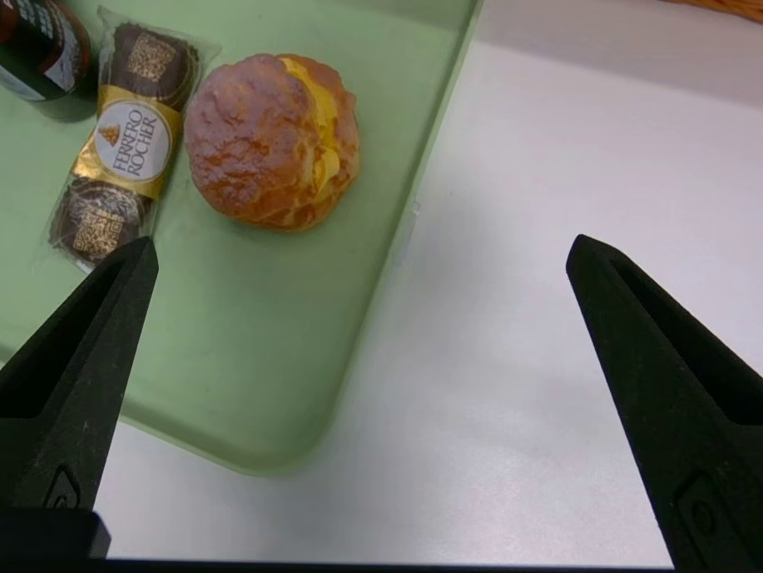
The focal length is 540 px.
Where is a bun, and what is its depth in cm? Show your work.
Position in the image: (267, 141)
Edges: (184, 142), (359, 142)
Span in the image = 359 - 184 = 175 px
True span: about 7.3 cm
Distance = focal length * true span / span in the image = 540 * 7.3 / 175 = 22.5 cm
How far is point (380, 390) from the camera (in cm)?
24.2
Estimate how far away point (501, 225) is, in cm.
24.5
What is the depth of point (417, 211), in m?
0.252
